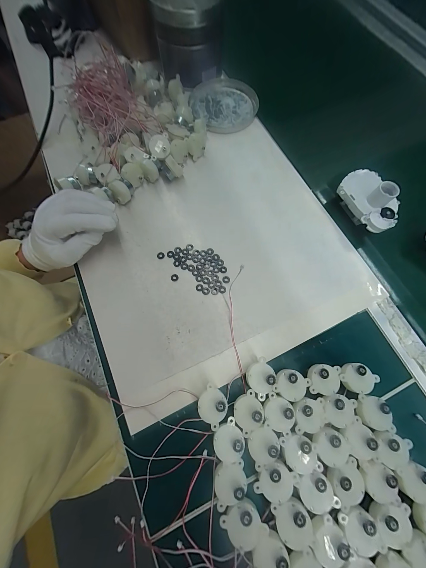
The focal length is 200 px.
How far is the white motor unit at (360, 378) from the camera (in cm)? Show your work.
Edges: (342, 366), (372, 390)
Actual size ≈ 4.6 cm
Size in pixels = sqrt((372 - 342)^2 + (390 - 366)^2) = 38 px
Depth = focal length * actual size / size in pixels = 200 * 4.6 / 38 = 24.2 cm
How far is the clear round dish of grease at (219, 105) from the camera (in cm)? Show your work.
Edges: (189, 105), (259, 105)
Actual size ≈ 13.3 cm
Size in pixels = 259 - 189 = 70 px
Depth = focal length * actual size / size in pixels = 200 * 13.3 / 70 = 38.0 cm
